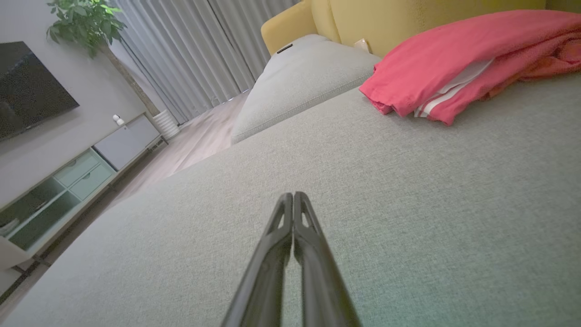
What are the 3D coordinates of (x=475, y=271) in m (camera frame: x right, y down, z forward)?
(0.113, 0.056, 0.132)

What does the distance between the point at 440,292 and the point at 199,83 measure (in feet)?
13.997

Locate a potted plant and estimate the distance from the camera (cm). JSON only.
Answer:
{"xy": [81, 20], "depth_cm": 240.2}

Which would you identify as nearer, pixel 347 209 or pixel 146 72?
pixel 347 209

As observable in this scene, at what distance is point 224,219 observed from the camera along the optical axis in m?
0.268

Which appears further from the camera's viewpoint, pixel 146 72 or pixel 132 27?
pixel 146 72

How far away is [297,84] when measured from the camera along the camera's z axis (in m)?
0.723

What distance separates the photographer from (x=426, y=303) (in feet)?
0.438

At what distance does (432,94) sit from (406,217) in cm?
13.9

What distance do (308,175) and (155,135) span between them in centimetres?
323.8

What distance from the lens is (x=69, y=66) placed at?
244.0 centimetres

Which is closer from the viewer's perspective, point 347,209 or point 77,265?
point 347,209

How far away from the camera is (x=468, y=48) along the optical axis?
8.63 inches

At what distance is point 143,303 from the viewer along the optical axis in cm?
22.9

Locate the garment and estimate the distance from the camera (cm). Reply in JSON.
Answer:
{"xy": [459, 64], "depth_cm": 21.2}

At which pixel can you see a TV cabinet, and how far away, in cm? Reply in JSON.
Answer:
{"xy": [58, 195], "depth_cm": 169.7}

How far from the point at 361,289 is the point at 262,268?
116 millimetres

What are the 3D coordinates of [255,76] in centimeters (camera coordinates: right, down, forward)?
(-56.6, -170.1, 362.8)

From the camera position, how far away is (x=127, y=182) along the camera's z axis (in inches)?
94.13

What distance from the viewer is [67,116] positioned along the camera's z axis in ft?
7.367
